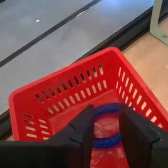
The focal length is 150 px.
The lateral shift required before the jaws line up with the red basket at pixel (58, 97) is 46 millimetres to the left.
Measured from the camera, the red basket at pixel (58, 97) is 160 millimetres away.
